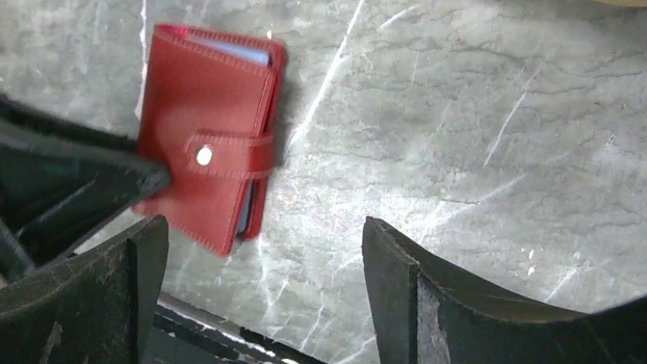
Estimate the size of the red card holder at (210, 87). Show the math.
Real span ≈ 11.0 cm
Edges: (193, 239), (222, 32)
Span in pixels = √((222 - 193)² + (239 - 32)²) = 209 px
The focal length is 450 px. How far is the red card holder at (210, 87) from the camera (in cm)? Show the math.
Depth = focal length · real span / span in pixels = 450 · 11.0 / 209 = 23.7 cm
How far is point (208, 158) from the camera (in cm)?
22.7
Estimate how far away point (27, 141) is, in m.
0.188
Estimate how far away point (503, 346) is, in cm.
5.4
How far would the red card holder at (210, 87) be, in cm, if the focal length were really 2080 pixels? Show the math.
Depth = focal length · real span / span in pixels = 2080 · 11.0 / 209 = 109.5 cm
